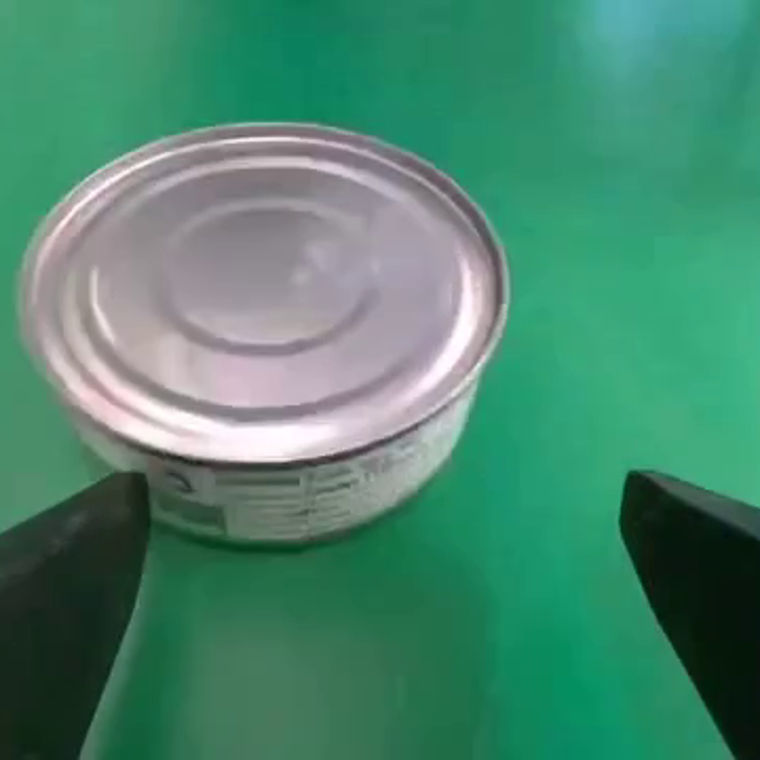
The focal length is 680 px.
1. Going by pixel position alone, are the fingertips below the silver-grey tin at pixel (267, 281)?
yes
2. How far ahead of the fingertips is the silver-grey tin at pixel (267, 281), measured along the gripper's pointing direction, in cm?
1.8 cm
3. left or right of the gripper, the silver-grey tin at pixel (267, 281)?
left
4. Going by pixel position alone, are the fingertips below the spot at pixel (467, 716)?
no
